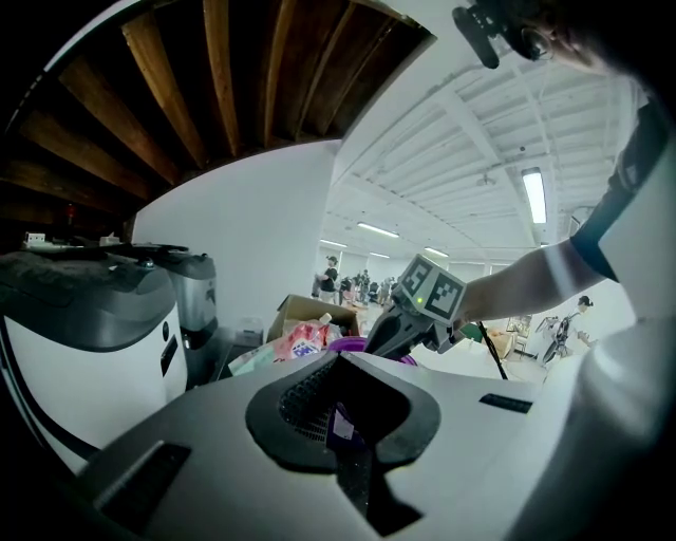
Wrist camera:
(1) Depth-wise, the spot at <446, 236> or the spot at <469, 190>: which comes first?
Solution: spot at <469, 190>
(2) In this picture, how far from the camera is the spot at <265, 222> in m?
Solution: 1.28
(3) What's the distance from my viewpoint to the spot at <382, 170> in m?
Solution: 1.95
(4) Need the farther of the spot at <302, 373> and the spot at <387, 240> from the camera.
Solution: spot at <387, 240>
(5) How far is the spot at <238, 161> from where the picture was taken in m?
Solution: 1.08
